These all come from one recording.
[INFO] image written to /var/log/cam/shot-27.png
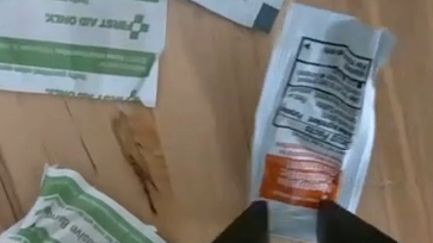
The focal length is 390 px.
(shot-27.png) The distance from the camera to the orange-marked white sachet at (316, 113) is 93 mm.
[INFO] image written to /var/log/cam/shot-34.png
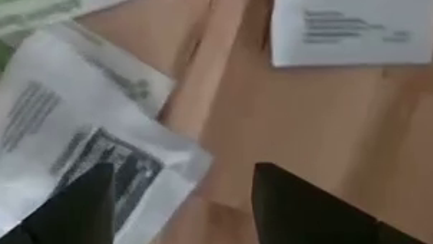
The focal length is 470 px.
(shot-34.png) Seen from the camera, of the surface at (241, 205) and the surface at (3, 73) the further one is the surface at (241, 205).
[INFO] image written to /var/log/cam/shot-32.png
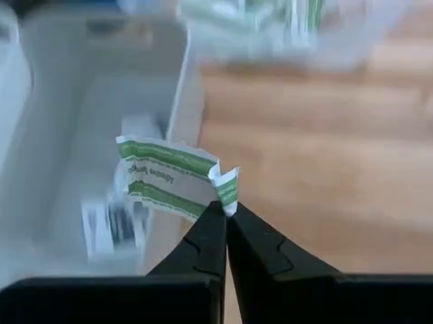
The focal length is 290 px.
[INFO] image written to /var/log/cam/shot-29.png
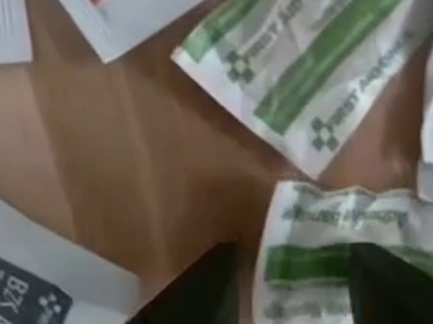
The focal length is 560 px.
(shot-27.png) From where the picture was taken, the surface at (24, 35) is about 103 mm away.
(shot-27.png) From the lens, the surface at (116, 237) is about 109 mm away.
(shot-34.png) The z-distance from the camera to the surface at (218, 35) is 123 mm.
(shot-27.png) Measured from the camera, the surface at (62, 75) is 104 mm away.
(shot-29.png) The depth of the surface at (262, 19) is 102 mm.
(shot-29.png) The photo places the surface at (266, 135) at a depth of 106 mm.
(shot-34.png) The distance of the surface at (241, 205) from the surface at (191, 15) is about 53 mm.
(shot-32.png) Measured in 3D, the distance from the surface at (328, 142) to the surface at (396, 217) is 71 mm.
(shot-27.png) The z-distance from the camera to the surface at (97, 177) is 108 mm.
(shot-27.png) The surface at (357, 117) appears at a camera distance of 92 mm.
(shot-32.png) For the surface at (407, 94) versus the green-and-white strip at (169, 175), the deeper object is the surface at (407, 94).
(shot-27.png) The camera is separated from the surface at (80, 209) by 109 mm.
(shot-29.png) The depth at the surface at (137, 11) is 103 mm.
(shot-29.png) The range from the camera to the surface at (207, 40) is 103 mm.
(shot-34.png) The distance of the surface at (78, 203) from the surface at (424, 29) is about 110 mm.
